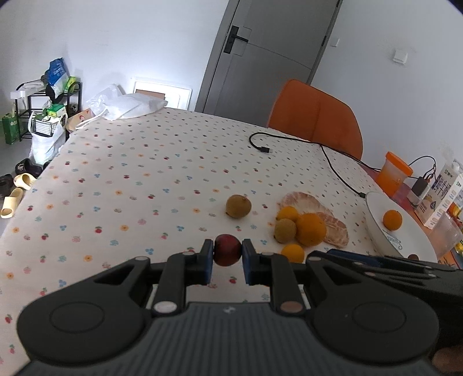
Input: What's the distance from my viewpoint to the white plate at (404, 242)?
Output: ~30.9 centimeters
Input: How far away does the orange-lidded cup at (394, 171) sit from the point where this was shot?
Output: ~46.8 centimeters
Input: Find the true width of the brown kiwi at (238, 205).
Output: ~2.8 centimeters
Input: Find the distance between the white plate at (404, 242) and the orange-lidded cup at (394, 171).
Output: ~25.2 centimeters
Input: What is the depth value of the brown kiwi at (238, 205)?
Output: ~23.0 centimeters
